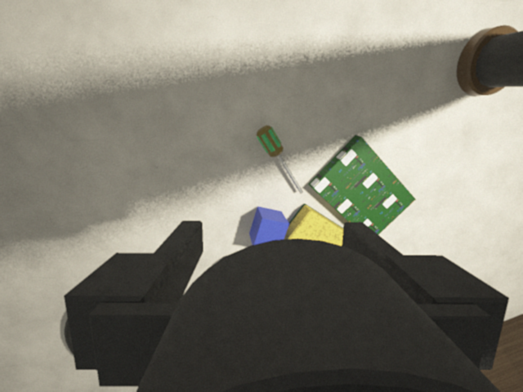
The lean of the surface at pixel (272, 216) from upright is 0 deg.
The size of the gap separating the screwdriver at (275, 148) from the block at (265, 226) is 4.1 centimeters.
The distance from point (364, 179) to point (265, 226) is 16.9 centimeters.
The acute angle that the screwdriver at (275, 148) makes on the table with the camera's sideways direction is 58 deg.
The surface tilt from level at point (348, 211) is 0 deg.
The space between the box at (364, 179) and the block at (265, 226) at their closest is 5.9 centimeters.
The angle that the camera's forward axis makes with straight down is 23 deg.
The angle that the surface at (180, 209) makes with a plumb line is 90 deg.
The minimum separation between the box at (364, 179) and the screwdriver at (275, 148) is 1.3 centimeters.
